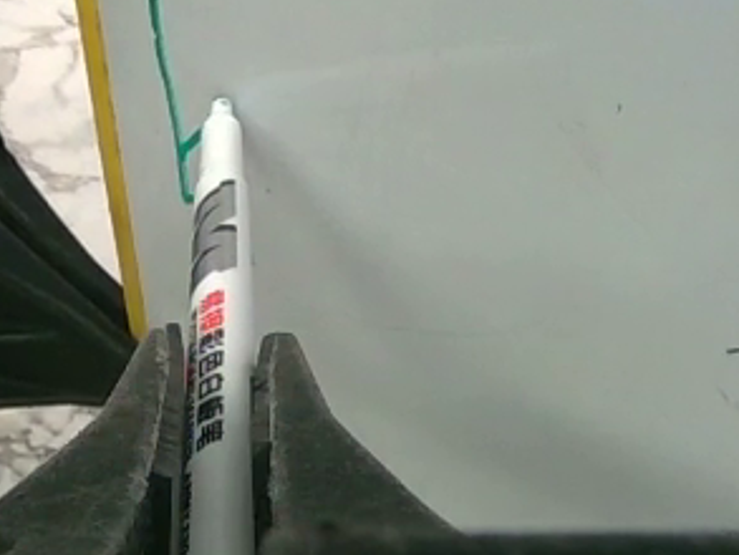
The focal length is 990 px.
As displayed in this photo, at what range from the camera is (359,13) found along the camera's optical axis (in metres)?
0.187

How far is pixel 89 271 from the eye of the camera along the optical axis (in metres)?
0.262

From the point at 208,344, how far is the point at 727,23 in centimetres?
9.8

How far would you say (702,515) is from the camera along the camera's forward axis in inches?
8.78

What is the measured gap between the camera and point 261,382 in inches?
5.02

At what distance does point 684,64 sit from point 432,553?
0.150 meters

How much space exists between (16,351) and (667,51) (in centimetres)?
17.6

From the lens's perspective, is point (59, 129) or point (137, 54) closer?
point (137, 54)

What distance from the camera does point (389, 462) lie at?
0.842ft

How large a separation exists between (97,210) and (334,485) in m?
0.464

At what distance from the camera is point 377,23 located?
0.615 feet

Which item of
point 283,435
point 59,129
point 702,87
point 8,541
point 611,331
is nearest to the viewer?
point 8,541

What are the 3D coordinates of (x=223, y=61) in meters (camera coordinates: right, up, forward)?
(-0.031, 0.045, 0.204)

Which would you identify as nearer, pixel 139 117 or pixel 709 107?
pixel 709 107

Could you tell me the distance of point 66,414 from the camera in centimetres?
46.3

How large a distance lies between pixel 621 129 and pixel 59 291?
14.8 centimetres

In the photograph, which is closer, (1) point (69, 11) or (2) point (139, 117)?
(2) point (139, 117)

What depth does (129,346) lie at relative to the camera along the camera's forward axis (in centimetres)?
26.3

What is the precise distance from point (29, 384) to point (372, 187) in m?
0.116

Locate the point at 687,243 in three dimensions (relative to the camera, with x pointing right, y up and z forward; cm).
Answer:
(5.8, 0.6, 18.7)

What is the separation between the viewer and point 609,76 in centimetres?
17.6

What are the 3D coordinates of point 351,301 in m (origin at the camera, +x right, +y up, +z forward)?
(-0.005, -0.005, 0.229)

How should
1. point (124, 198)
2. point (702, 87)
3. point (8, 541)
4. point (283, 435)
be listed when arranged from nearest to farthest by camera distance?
1. point (8, 541)
2. point (283, 435)
3. point (702, 87)
4. point (124, 198)
